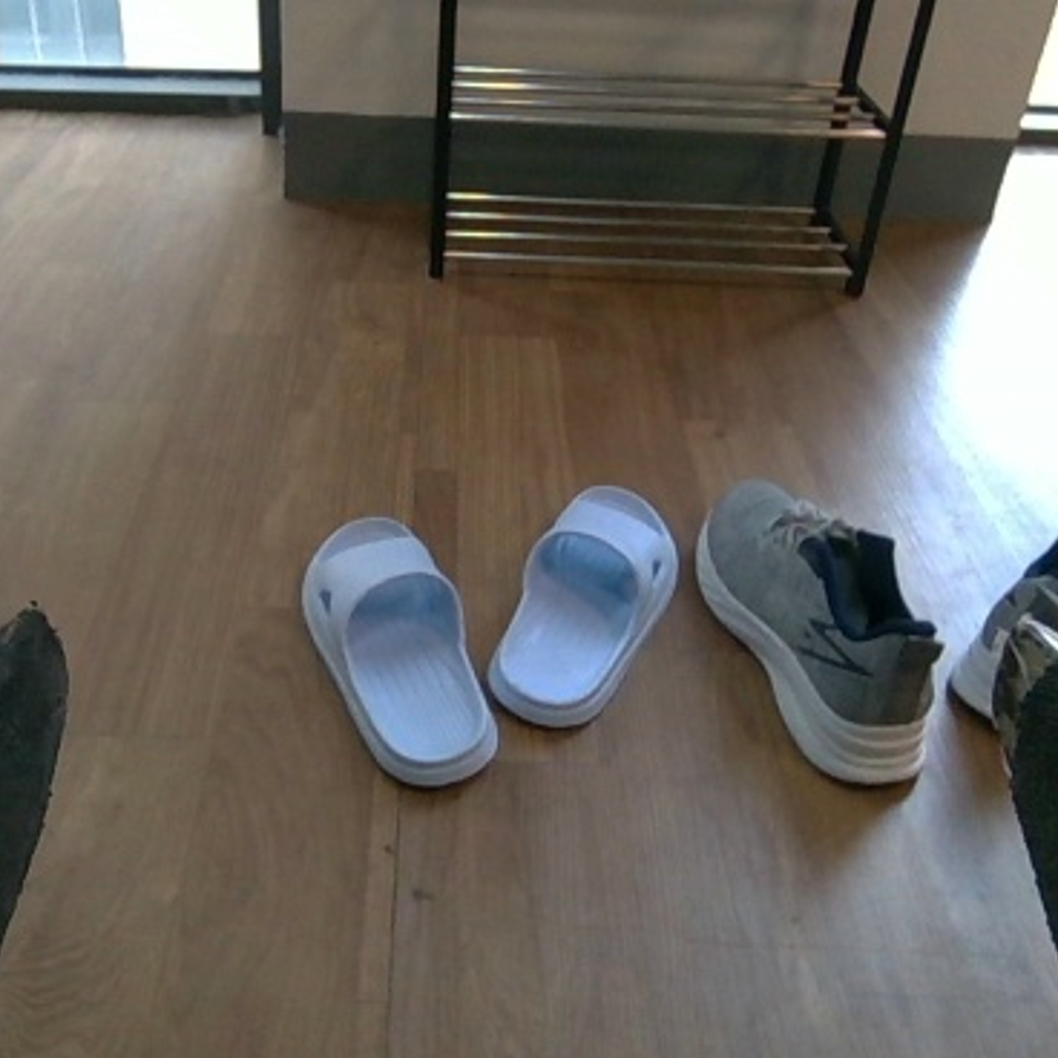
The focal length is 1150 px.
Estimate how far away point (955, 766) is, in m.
0.73
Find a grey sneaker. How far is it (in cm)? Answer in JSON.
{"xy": [797, 582], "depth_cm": 77.4}
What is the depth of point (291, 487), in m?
0.95
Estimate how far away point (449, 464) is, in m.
0.99
